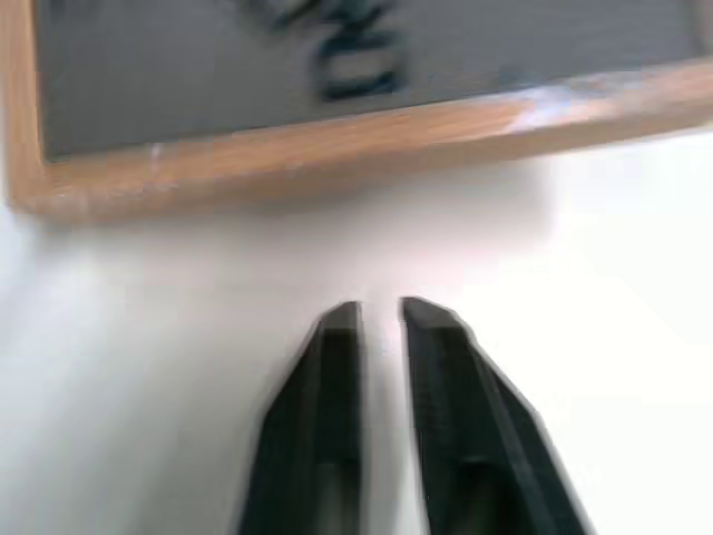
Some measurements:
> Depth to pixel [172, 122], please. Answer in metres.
I'd estimate 0.092 metres.
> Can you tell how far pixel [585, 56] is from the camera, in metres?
I'd estimate 0.085 metres.
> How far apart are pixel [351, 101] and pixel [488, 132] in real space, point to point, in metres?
About 0.028 metres, straight-line.
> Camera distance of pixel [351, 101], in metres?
Roughly 0.089 metres.
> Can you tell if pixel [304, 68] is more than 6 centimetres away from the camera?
yes
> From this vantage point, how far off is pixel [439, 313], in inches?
Around 3.4 inches.
